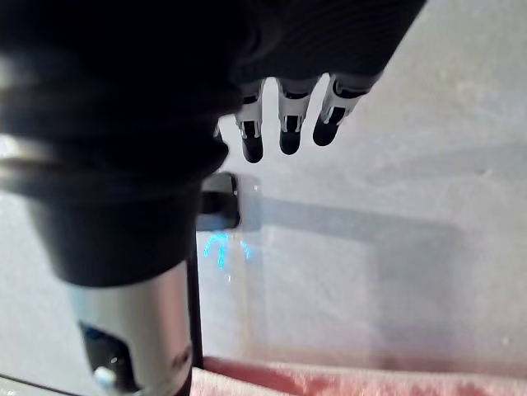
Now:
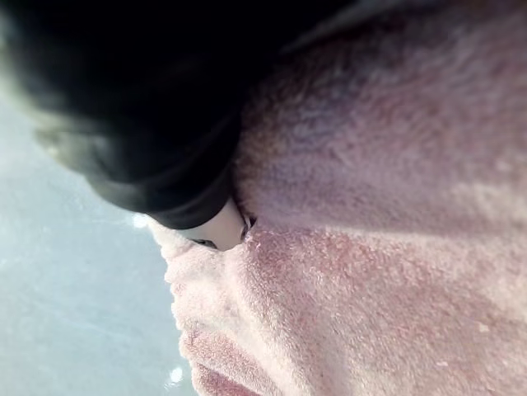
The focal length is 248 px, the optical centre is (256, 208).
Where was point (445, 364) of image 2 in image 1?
out of view
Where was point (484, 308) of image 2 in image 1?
out of view
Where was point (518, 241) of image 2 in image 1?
out of view
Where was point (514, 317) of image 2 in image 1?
out of view
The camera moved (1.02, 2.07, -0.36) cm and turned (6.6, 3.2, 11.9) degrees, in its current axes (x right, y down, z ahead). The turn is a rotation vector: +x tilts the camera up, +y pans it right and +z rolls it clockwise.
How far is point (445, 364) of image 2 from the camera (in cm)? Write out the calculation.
In image 1: out of view, so can't triangulate
Depth by eye ~ 8.1 cm
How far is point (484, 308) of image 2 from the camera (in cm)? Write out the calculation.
In image 1: out of view, so can't triangulate
Depth by eye ~ 7.4 cm
